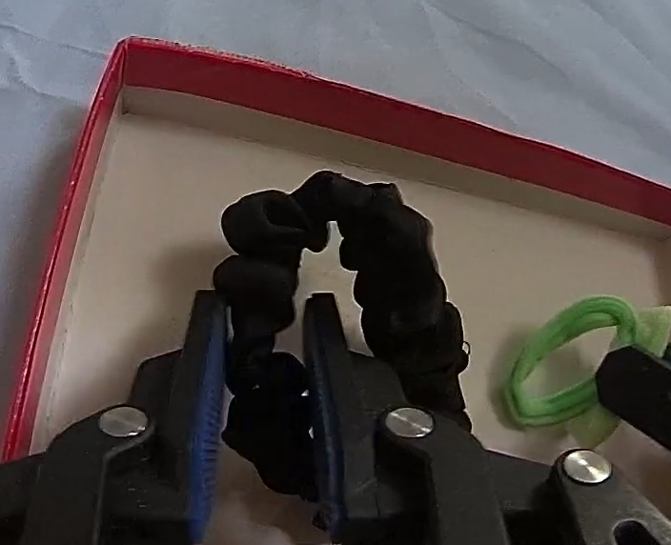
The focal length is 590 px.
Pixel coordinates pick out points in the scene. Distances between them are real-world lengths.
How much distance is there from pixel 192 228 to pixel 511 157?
0.09m

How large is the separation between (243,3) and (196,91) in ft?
0.16

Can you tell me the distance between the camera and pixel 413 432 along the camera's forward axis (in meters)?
0.08

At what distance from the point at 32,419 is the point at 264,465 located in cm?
4.9

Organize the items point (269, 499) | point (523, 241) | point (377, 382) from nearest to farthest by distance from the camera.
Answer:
point (377, 382), point (269, 499), point (523, 241)

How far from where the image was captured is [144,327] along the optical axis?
131 millimetres

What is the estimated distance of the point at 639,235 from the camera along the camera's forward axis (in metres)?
0.20

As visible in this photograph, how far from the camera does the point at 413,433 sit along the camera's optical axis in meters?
0.08

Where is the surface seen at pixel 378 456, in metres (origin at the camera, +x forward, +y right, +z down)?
(0.082, 0.007, 0.027)

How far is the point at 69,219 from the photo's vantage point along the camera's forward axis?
112 mm

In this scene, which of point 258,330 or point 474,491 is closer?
point 474,491

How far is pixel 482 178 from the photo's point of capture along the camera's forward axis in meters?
0.17

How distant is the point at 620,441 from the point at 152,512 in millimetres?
159

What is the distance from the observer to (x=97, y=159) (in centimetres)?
13.1

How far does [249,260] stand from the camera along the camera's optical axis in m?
0.12

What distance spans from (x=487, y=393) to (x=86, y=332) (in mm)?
107

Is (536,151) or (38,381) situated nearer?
(38,381)

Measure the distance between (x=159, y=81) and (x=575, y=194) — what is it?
0.437 feet

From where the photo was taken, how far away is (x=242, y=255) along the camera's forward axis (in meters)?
0.12

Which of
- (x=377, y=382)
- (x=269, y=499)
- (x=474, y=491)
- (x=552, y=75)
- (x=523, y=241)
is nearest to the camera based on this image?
(x=474, y=491)

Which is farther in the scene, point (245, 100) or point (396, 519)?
point (245, 100)

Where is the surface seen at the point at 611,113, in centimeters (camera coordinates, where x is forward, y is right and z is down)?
(21.8, 11.6, -6.0)

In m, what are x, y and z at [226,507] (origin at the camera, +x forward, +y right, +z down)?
(0.127, -0.023, 0.055)
